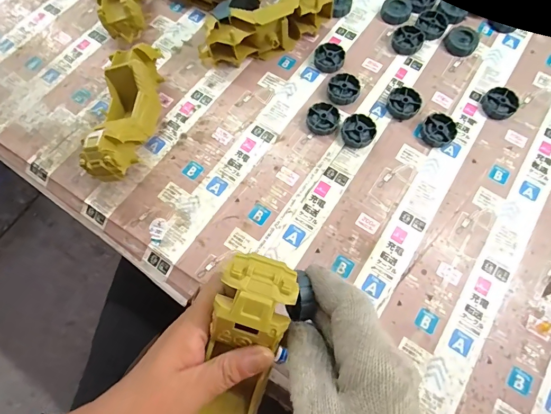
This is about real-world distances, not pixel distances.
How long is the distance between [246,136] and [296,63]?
0.418ft

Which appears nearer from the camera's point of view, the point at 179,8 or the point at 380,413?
the point at 380,413

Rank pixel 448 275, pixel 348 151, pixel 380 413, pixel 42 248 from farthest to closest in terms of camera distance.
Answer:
pixel 42 248, pixel 348 151, pixel 448 275, pixel 380 413

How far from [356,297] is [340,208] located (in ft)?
0.537

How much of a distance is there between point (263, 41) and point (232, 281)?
0.327 meters

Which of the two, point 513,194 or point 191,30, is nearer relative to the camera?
point 513,194

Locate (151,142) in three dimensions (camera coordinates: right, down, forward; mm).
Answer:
(-150, -78, 431)

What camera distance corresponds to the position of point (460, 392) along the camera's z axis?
1.079 feet

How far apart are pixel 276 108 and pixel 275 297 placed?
268mm

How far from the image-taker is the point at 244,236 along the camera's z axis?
38.1 cm

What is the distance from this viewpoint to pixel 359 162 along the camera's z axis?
41.0cm

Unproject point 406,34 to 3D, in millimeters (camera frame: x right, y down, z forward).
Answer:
(170, -223, 461)

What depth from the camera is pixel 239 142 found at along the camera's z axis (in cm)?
42.4

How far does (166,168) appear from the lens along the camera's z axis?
41.6cm

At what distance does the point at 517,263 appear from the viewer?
1.218 feet

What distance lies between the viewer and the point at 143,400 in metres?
0.230

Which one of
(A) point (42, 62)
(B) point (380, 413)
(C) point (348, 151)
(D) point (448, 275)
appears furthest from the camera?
(A) point (42, 62)

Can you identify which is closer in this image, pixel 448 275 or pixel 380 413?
pixel 380 413

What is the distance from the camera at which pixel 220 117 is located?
1.438 ft

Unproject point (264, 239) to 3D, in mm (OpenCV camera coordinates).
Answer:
(-12, 35, 379)

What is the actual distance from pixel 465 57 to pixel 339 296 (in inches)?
15.27

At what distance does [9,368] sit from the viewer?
41.55 inches

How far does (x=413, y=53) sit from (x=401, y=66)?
24 mm
